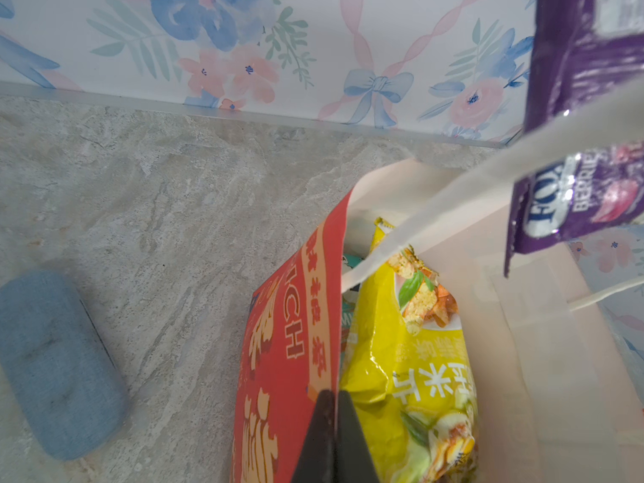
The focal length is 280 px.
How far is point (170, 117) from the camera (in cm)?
42.5
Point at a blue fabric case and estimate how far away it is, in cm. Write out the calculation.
Position in the image: (63, 375)
Edges: (14, 279), (97, 446)
Apparent size = √((97 - 14)² + (446 - 279)²) = 186 px
Physical size ≈ 15.8 cm
Distance from the camera = focal length × physical size / apparent size = 280 × 15.8 / 186 = 23.8 cm
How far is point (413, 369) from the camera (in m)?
0.156
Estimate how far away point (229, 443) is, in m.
0.284
